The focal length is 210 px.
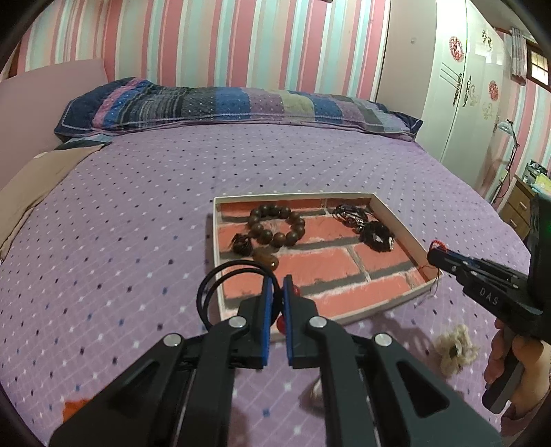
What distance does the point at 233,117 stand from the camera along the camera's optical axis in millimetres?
863

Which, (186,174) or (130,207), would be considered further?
(186,174)

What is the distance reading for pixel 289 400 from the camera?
153mm

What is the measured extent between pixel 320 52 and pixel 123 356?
1869 mm

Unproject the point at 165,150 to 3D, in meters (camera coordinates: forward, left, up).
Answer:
(0.581, 0.351, 0.239)

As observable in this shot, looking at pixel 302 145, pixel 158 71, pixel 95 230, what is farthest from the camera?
pixel 158 71

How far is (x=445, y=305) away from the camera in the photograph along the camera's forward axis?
24.4cm

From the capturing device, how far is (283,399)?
154 mm

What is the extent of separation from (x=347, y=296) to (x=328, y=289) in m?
0.028

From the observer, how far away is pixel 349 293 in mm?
262

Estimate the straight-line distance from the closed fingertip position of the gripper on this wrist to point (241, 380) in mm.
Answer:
127

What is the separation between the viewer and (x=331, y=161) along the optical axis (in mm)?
613

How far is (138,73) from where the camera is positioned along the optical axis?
3.345 feet

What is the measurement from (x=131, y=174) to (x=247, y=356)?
56.4 centimetres

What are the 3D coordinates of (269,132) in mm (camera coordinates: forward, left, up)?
(790, 25, 370)

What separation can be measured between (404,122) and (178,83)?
1.646 metres

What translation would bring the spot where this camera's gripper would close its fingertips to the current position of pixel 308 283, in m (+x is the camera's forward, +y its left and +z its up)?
(0.141, -0.044, -0.042)

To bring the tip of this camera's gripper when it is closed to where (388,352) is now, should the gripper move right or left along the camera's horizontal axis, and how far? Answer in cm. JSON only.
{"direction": "right", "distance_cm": 3.7}

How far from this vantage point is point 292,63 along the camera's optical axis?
4.073ft

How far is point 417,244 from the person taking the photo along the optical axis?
0.312m

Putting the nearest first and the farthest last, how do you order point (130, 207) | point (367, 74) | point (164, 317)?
point (164, 317) < point (130, 207) < point (367, 74)

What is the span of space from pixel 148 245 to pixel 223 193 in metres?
0.189

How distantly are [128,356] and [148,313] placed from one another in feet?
0.203

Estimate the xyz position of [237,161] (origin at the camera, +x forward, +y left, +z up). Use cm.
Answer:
(54.0, 10.2, 17.0)

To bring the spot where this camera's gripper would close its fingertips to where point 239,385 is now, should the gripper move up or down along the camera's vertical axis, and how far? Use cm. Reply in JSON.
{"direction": "down", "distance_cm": 12.1}

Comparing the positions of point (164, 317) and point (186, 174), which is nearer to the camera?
point (164, 317)

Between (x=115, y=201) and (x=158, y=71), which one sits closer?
(x=115, y=201)
